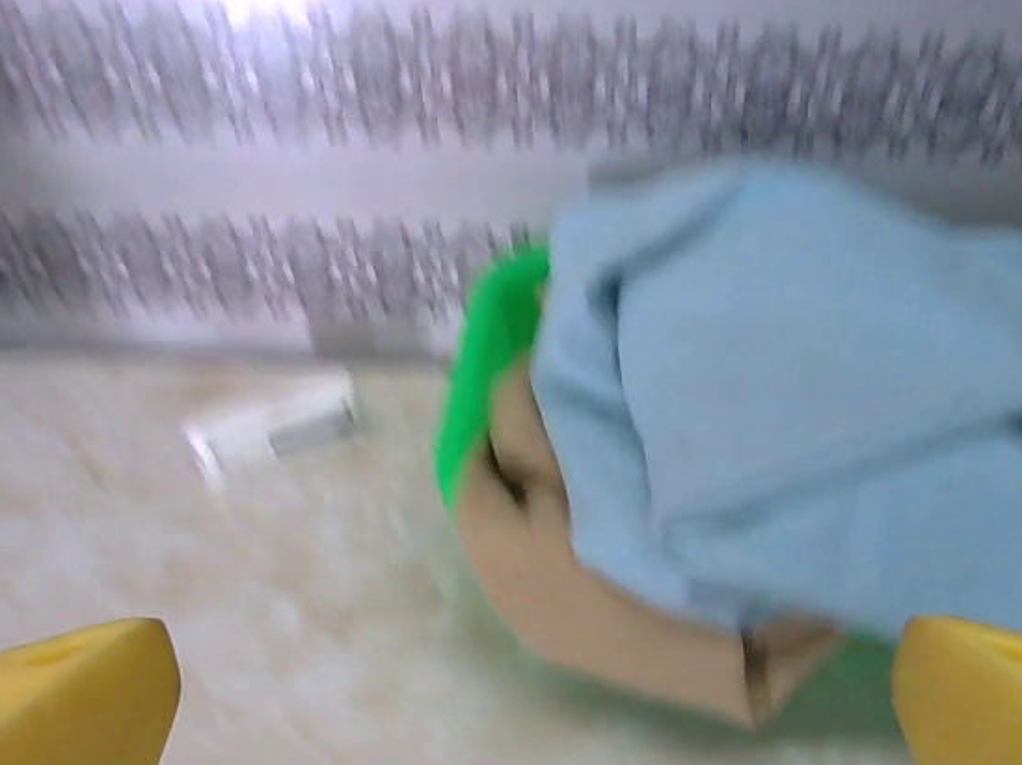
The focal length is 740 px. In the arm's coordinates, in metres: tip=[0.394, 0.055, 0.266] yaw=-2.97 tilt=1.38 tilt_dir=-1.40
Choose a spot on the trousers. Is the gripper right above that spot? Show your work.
Trousers: at (831, 408)
Spot straight below the gripper: below the picture
Offset right in the picture ~ 0.114 m
Offset up in the picture ~ 0.162 m
Picture right, in the arm's axes = (cos(yaw), sin(yaw)) = (cos(-2.97), sin(-2.97)) = (-0.985, -0.171)
Picture up, in the arm's axes = (-sin(yaw), cos(yaw)) = (0.171, -0.985)
Move = offset right * picture right + offset up * picture up = 0.114 * (-0.985, -0.171) + 0.162 * (0.171, -0.985) = (-0.085, -0.179) m
Target = tip + move = (0.394, 0.055) + (-0.085, -0.179) = (0.309, -0.124) m
Length of the move = sqrt((-0.085)**2 + (-0.179)**2) = 0.198 m
Lined up (within 0.02 m)? 0.198 >= 0.02, so no
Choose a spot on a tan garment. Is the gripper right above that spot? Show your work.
Tan garment: at (626, 603)
Spot straight below the gripper: below the picture
Offset right in the picture ~ 0.035 m
Offset up in the picture ~ 0.111 m
Picture right, in the arm's axes = (cos(yaw), sin(yaw)) = (cos(-2.97), sin(-2.97)) = (-0.985, -0.171)
Picture up, in the arm's axes = (-sin(yaw), cos(yaw)) = (0.171, -0.985)
Move = offset right * picture right + offset up * picture up = 0.035 * (-0.985, -0.171) + 0.111 * (0.171, -0.985) = (-0.015, -0.115) m
Target = tip + move = (0.394, 0.055) + (-0.015, -0.115) = (0.379, -0.060) m
Length of the move = sqrt((-0.015)**2 + (-0.115)**2) = 0.116 m
Lined up (within 0.02 m)? 0.116 >= 0.02, so no
